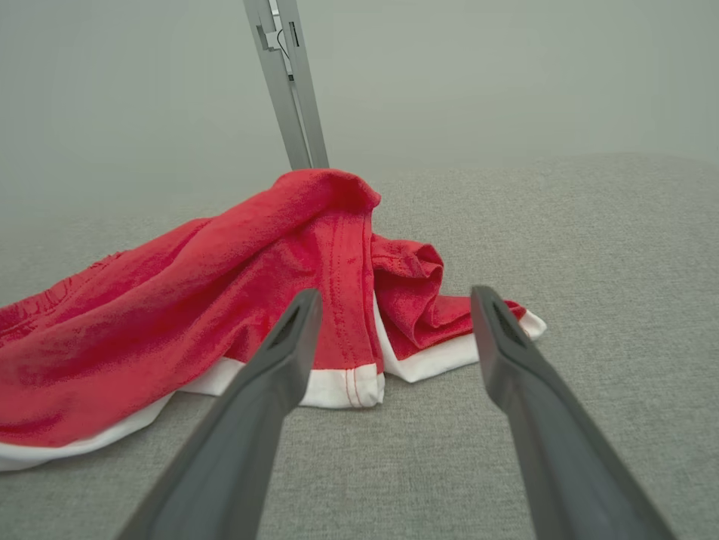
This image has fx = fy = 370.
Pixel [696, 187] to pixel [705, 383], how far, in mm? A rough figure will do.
around 237 mm

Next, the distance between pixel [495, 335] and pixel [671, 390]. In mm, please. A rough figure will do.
around 154 mm

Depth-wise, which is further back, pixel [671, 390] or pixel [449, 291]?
pixel [449, 291]

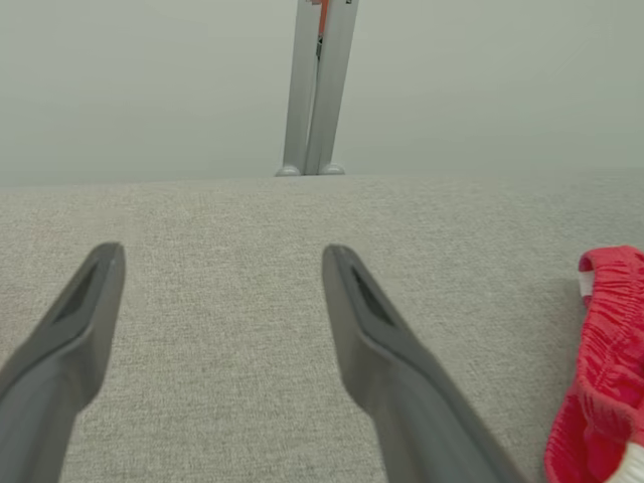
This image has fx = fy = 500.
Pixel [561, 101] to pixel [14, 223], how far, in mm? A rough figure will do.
around 769 mm

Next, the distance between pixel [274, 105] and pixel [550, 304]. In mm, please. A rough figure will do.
around 472 mm

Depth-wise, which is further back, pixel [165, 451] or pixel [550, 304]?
pixel [550, 304]

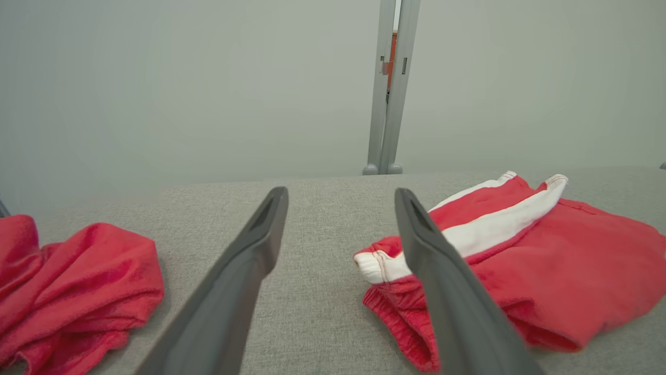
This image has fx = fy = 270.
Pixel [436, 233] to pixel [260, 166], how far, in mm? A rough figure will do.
around 619 mm

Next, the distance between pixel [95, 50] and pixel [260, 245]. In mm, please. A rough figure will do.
around 677 mm

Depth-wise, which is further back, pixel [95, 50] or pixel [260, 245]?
pixel [95, 50]

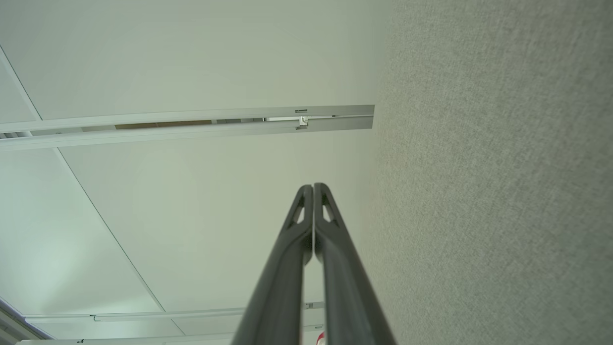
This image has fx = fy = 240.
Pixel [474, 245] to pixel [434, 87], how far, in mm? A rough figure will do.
around 136 mm

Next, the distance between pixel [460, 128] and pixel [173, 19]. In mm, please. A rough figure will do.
around 685 mm

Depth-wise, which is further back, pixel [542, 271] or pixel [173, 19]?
pixel [173, 19]

